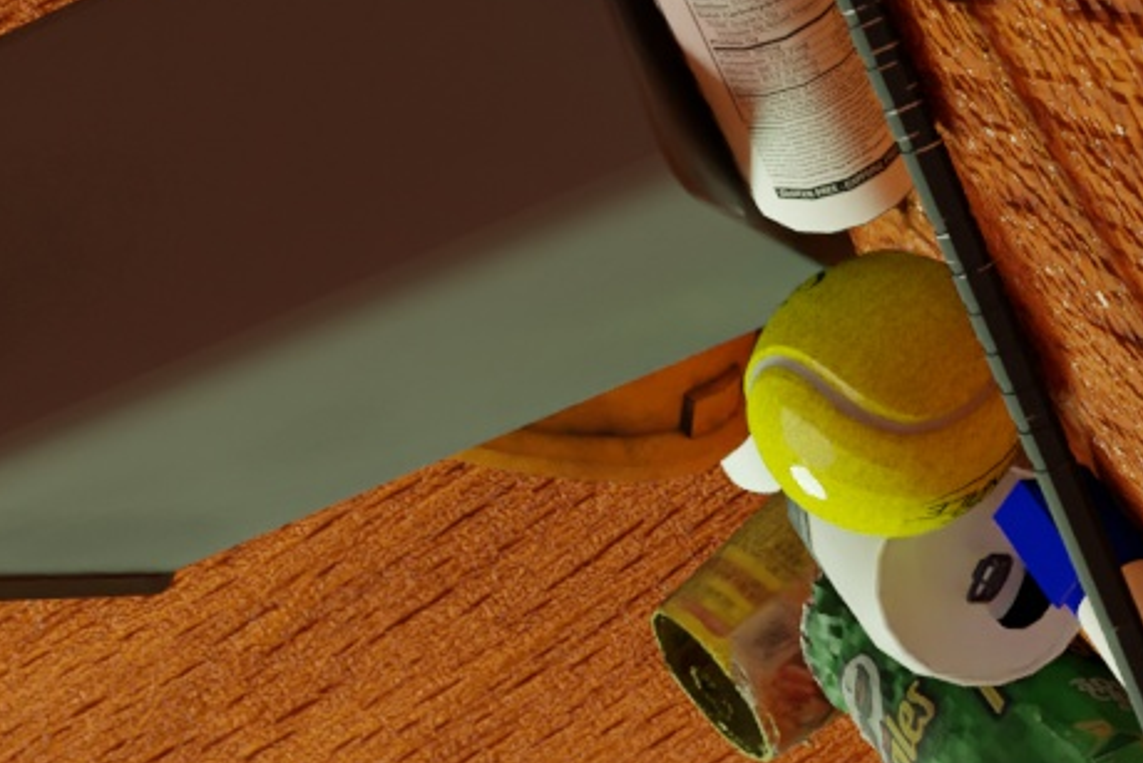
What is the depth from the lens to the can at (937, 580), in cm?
60.7
